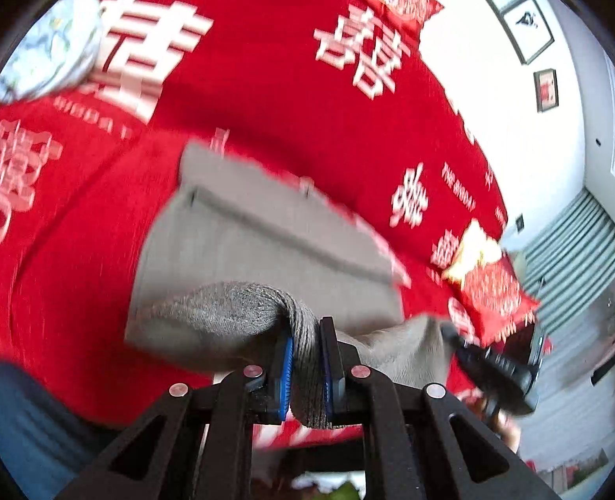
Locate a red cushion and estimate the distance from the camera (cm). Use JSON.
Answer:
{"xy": [491, 296], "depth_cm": 86.7}

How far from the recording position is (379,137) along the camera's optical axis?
0.61 metres

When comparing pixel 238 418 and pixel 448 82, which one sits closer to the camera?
pixel 238 418

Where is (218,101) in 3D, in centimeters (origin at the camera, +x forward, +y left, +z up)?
(44.0, 19.6, 33.2)

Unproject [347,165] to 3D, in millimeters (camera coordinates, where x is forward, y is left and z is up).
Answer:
(622, -108, 229)

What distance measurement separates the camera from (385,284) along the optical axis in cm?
45.3

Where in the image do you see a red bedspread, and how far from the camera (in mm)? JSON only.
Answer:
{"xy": [267, 92], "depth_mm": 460}

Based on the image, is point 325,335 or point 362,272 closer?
point 325,335

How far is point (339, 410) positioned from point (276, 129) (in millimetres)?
567

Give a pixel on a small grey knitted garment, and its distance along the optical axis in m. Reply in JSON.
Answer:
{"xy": [243, 245], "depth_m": 0.280}

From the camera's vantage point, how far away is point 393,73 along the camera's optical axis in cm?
52.1

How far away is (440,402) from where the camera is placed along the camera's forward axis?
0.06 m

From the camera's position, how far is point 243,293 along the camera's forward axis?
12.9cm

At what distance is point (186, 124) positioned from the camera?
1.513ft

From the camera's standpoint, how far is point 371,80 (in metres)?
0.52

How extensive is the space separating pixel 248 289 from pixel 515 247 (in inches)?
82.46

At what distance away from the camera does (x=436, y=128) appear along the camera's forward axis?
670 millimetres

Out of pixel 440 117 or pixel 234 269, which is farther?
pixel 440 117

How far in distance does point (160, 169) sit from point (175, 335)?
11.41 inches

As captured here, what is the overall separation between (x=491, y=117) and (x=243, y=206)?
3.939ft
